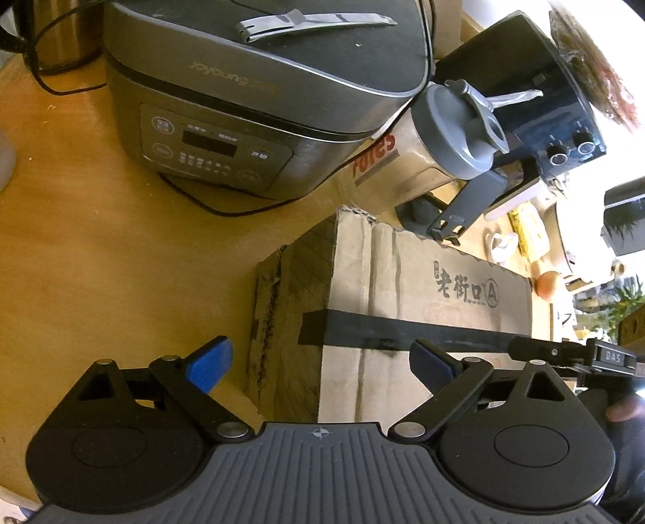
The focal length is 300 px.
Q: Work out how far the table at (101, 262) is from the bottle at (435, 149).
Options: 45.7 cm | 30.0 cm
A: 30.0 cm
Q: Work out how far the box at (403, 290) is from the surface at (352, 195).
Options: 36.8 cm | 5.1 cm | 9.8 cm | 19.0 cm
A: 19.0 cm
Q: Work out how far the surface at (241, 185) is from the surface at (256, 54).
Options: 27.1 cm | 13.2 cm
A: 13.2 cm
Q: Work out how far the surface at (474, 392) is from the cooker at (250, 105).
Options: 7.7 cm | 16.3 cm
A: 16.3 cm
Q: Work out how far the surface at (248, 72) is from the surface at (173, 150).
Options: 10.1 cm | 30.2 cm | 5.8 cm | 17.5 cm
A: 10.1 cm
Q: What distance is the cooker at (250, 105) from the camera at?
Options: 9.8 cm | 6.9 cm | 4.8 cm | 14.0 cm
A: 14.0 cm
